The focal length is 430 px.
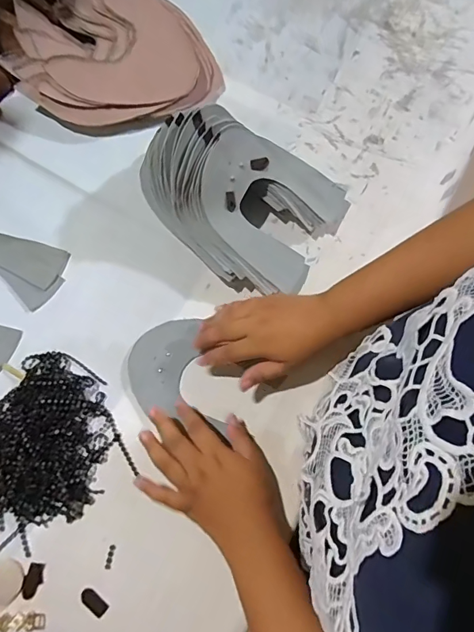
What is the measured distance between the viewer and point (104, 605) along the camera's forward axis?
418 mm

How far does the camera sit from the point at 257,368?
427 mm

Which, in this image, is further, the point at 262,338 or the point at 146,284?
the point at 146,284

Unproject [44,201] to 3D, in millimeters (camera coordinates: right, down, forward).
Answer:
(-236, -142, 539)

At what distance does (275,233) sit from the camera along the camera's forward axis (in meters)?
0.525

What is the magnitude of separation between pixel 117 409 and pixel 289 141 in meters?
0.399

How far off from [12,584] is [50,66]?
0.571 metres

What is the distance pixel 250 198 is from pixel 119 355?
0.238m

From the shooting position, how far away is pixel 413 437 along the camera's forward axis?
0.201 meters

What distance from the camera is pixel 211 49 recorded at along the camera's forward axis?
59.7cm

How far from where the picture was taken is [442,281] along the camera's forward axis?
349mm

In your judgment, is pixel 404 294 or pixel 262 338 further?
pixel 262 338

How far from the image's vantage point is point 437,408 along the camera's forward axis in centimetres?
19.9

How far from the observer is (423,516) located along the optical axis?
0.590 ft

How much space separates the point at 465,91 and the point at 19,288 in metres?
0.635

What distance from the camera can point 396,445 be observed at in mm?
210

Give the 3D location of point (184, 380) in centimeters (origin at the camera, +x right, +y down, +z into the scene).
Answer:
(-5.5, 6.9, 47.0)

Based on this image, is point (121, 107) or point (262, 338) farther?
point (121, 107)

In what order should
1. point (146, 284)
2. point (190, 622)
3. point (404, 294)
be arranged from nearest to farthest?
1. point (404, 294)
2. point (190, 622)
3. point (146, 284)

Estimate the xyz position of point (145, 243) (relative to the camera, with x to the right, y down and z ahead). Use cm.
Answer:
(-10.8, -8.7, 51.6)

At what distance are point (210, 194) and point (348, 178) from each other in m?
0.202

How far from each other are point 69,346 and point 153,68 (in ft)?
1.178

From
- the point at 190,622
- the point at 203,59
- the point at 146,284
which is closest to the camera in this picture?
the point at 190,622
